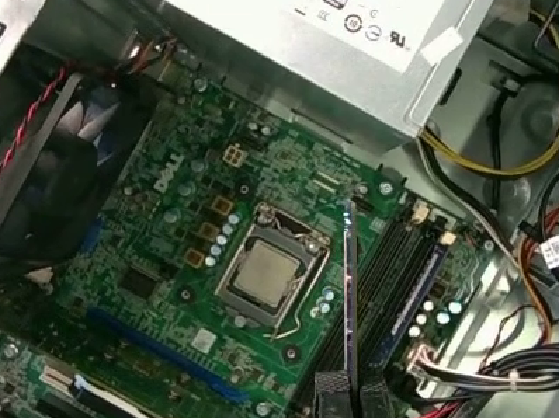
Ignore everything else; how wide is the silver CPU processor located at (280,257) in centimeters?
5.0

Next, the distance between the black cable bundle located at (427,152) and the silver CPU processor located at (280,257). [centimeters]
10.9

